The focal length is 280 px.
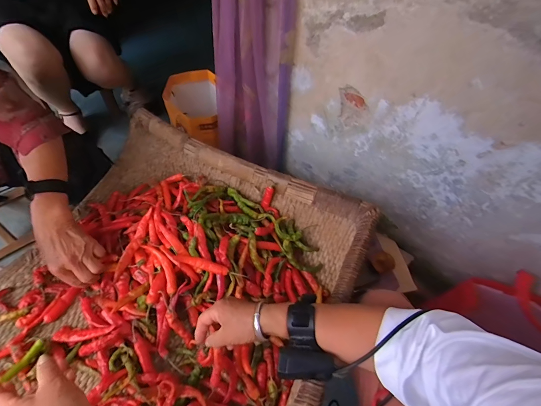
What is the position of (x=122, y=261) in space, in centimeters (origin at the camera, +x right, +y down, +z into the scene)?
(-26.6, 10.5, 50.7)

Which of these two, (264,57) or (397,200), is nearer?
(264,57)

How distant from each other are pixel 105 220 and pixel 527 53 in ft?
2.46

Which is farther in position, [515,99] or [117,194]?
[117,194]

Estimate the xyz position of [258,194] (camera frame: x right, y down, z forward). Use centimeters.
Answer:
(-2.6, -1.9, 61.8)

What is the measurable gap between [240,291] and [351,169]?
1.443ft

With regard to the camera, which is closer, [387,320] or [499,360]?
[499,360]

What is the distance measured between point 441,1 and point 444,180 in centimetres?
34.7

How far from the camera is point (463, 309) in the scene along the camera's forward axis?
64.1cm

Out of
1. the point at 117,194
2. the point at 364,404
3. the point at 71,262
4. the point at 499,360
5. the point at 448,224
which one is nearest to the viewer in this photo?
the point at 499,360

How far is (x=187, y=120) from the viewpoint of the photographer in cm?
88.5

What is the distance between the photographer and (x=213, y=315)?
40.3 centimetres

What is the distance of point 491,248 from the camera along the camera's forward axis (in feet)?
2.17

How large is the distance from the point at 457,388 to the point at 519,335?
485 millimetres

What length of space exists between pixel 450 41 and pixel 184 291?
60.1cm

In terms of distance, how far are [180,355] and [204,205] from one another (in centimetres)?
27.4

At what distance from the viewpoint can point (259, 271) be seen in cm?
54.2

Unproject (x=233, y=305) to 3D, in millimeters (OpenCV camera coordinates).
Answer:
(-53, 146, 404)

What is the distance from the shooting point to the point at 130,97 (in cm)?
68.9

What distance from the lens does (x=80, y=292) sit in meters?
0.52

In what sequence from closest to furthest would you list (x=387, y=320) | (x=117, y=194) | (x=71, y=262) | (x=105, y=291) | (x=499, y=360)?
(x=499, y=360)
(x=387, y=320)
(x=71, y=262)
(x=105, y=291)
(x=117, y=194)

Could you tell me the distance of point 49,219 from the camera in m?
0.47

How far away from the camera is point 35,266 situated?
0.53m
